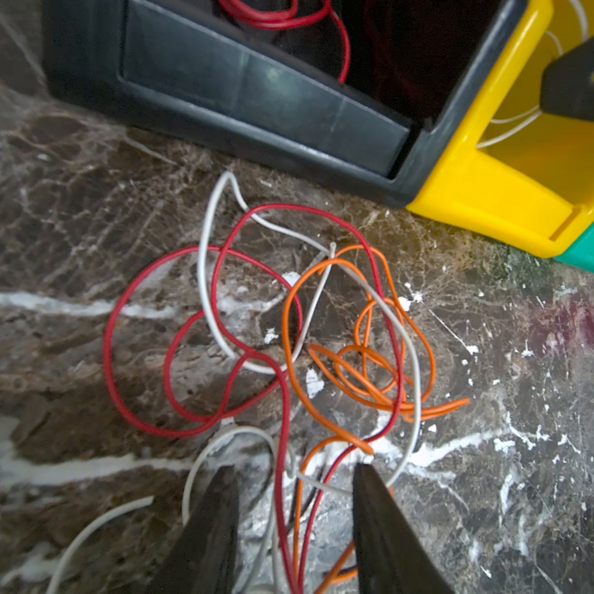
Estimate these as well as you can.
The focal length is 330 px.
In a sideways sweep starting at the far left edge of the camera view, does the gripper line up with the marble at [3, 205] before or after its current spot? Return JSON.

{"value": "before"}

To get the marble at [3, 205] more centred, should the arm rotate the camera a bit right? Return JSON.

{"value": "no"}

